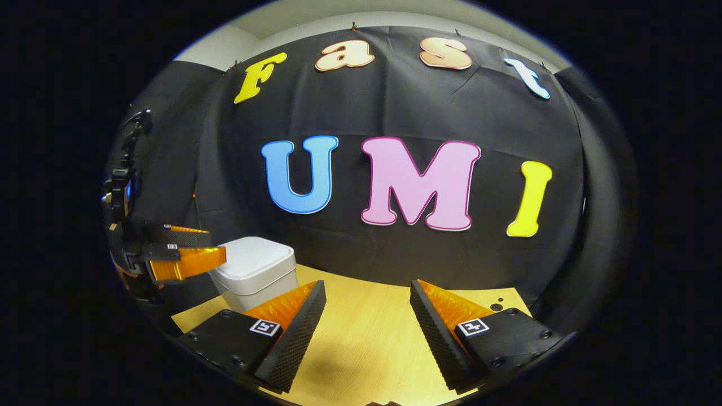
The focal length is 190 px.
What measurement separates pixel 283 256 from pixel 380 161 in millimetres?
405

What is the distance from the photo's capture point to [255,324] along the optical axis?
0.202 ft

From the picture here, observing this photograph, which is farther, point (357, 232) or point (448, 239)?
point (357, 232)

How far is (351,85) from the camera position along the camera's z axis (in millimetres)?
505

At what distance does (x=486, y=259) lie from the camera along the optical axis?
1.625ft

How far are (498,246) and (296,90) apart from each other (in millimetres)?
1002

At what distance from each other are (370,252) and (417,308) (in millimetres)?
537

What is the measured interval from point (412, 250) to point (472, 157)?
0.389m

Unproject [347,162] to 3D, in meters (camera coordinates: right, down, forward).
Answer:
(-0.051, -0.166, 0.565)

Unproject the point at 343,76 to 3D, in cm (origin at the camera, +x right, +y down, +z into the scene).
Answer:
(-7.7, -55.7, 50.2)

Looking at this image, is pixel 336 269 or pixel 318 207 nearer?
pixel 318 207

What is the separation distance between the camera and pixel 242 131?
0.665 m

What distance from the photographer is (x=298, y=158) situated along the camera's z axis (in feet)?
2.001

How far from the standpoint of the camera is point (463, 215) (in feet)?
1.582

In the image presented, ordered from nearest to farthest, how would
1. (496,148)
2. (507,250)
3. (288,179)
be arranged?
(496,148) → (507,250) → (288,179)

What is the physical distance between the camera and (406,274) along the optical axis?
62.3cm

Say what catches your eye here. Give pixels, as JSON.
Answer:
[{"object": "bare wooden desktop", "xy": [366, 349]}]

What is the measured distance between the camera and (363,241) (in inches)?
24.76
